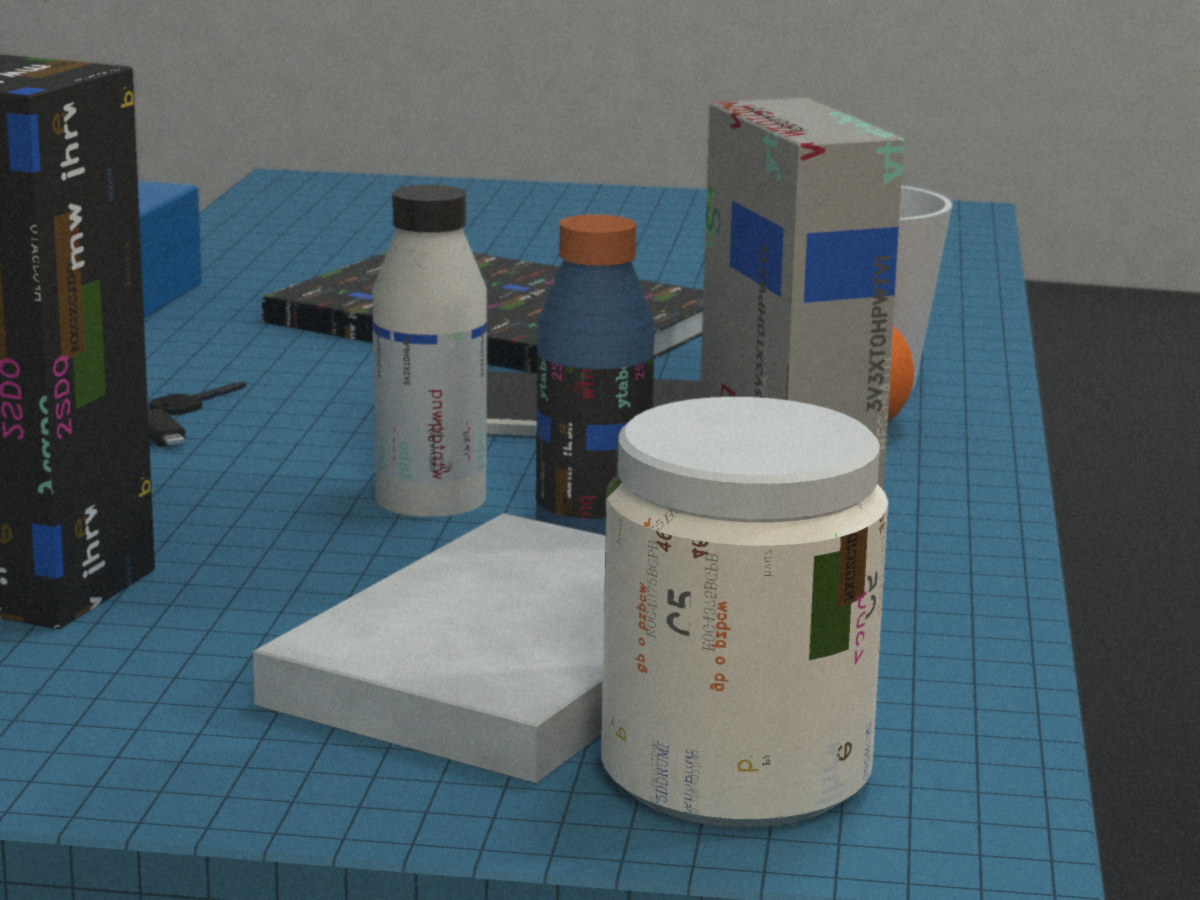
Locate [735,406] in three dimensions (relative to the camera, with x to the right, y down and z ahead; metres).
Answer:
(0.043, -0.014, 0.776)

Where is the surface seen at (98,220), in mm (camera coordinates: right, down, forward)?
(-180, -82, 874)

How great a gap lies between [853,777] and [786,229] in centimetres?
22.6

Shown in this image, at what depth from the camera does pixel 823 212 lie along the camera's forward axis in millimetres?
885

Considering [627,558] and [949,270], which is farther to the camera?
[949,270]

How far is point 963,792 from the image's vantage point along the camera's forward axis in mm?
776

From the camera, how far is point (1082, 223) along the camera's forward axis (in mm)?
3898

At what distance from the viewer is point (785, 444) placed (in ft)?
2.43

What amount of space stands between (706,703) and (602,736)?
0.184 ft

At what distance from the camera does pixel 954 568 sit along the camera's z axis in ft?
3.15

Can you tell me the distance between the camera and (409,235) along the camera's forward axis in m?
0.98

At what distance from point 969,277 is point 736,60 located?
260.2 centimetres

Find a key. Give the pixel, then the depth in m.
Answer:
(192, 401), 1.140 m

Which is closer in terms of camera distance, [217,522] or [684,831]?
[684,831]

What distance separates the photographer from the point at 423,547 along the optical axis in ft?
3.19

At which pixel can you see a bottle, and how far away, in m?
(430, 360), 0.985 m

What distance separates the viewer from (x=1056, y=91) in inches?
151.29

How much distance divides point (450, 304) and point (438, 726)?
0.792ft

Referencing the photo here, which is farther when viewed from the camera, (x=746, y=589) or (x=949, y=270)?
(x=949, y=270)
